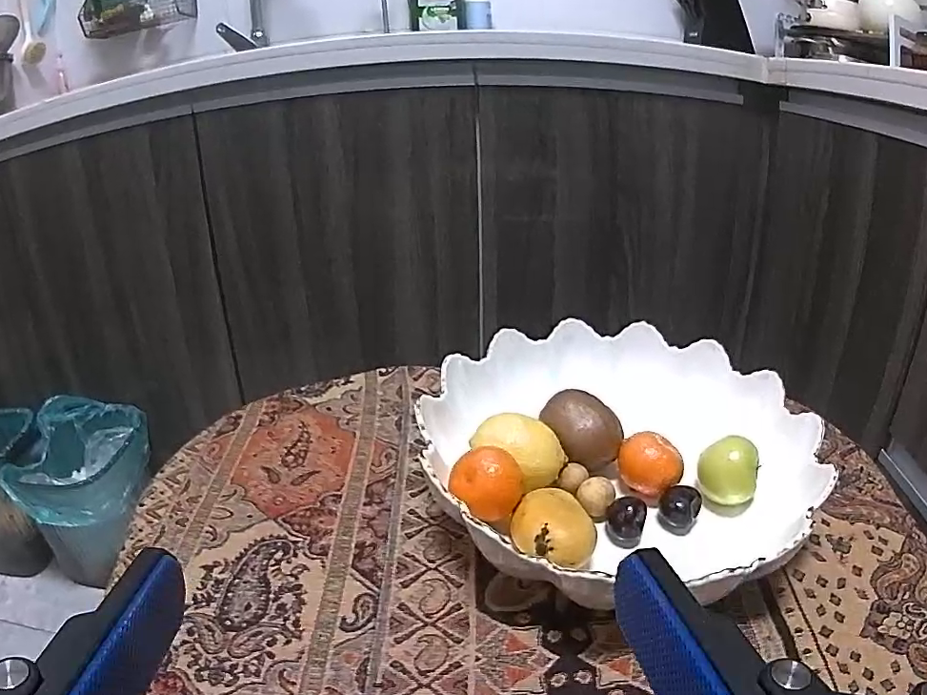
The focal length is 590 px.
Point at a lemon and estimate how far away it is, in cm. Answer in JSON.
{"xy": [530, 439], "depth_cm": 37.1}
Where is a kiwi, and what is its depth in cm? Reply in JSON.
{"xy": [583, 422], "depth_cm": 38.9}
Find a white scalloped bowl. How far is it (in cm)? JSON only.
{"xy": [689, 393], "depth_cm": 44.2}
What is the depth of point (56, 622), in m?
0.90
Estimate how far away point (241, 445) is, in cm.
47.5
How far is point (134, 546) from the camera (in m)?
0.37
